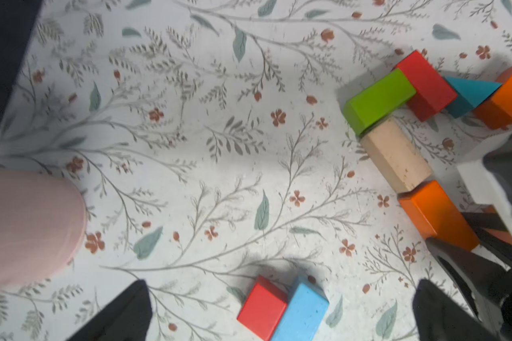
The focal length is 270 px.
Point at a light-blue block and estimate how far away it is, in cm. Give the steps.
Location: (295, 331)
Opposite edges: (281, 318), (314, 335)
Size in pixels = sqrt((314 - 281)**2 + (335 - 318)**2) = 37 px
Actual size ~ 2.8 cm
Distance from the camera = focal length * actual size / size in pixels = 270 * 2.8 / 37 = 20.4 cm
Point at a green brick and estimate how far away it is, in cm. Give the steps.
Location: (391, 91)
Opposite edges: (348, 122), (407, 79)
Size in pixels = sqrt((407 - 348)**2 + (122 - 79)**2) = 73 px
Actual size ~ 6.6 cm
Distance from the camera = focal length * actual size / size in pixels = 270 * 6.6 / 73 = 24.4 cm
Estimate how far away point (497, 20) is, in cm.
30.4
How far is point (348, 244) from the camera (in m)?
0.252
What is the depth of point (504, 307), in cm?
15.4
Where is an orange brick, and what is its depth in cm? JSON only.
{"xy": [437, 218], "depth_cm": 22.9}
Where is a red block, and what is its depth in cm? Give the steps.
Location: (434, 96)
Opposite edges: (400, 62), (441, 110)
Size in pixels = sqrt((441 - 400)**2 + (110 - 62)**2) = 63 px
Actual size ~ 5.7 cm
Distance from the camera = focal length * actual size / size in pixels = 270 * 5.7 / 63 = 24.4 cm
